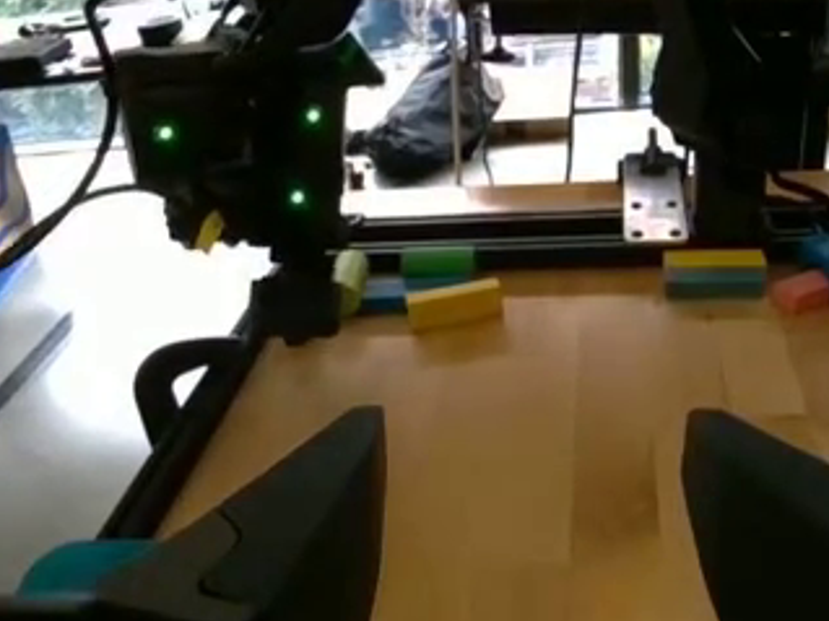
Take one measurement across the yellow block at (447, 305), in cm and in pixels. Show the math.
Actual size ~ 6.9 cm
Edges: (409, 312), (499, 297)
Apparent size = sqrt((499 - 409)**2 + (312 - 297)**2) = 91 px
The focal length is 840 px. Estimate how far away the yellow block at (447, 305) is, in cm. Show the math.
Distance = focal length * actual size / apparent size = 840 * 6.9 / 91 = 63.7 cm
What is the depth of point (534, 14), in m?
1.017
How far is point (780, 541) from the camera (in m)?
0.079
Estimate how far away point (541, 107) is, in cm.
329.1
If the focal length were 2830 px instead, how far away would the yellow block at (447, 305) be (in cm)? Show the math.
Distance = focal length * actual size / apparent size = 2830 * 6.9 / 91 = 214.6 cm
